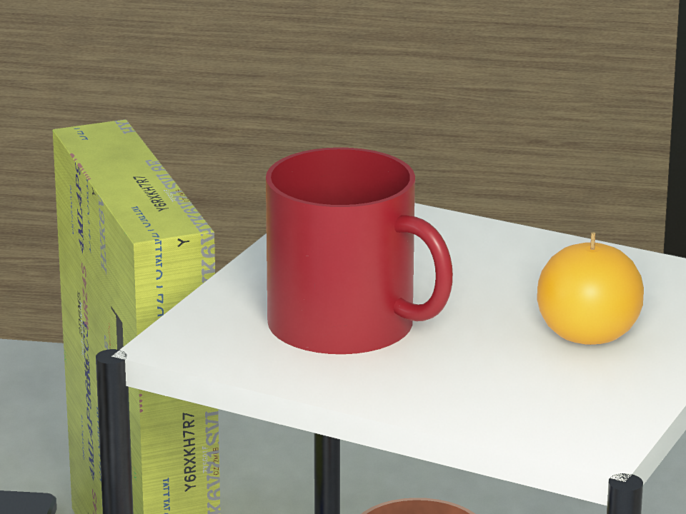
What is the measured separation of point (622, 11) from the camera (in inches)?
205.19

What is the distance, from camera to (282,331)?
1485 mm

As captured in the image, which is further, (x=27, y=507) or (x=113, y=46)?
(x=113, y=46)

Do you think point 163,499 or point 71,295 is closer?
point 163,499

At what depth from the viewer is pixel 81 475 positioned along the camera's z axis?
183.7cm

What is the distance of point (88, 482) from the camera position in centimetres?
181.8

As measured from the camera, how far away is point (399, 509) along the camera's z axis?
1.669 meters

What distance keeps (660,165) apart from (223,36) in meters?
1.033

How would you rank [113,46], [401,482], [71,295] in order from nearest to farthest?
[71,295] < [401,482] < [113,46]

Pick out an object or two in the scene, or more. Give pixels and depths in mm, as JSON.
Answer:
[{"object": "box", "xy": [117, 295], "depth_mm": 1648}]

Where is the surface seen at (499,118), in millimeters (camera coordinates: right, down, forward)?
(290, -258, 4684)

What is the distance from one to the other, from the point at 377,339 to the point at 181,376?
117 millimetres

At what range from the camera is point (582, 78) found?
15.972 ft

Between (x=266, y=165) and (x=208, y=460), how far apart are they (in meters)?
2.826

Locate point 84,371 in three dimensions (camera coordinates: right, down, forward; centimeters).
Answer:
(-18.2, 8.1, 177.6)

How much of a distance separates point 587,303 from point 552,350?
43 mm

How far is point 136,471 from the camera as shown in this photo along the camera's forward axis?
5.492ft

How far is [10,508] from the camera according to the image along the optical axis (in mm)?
1866
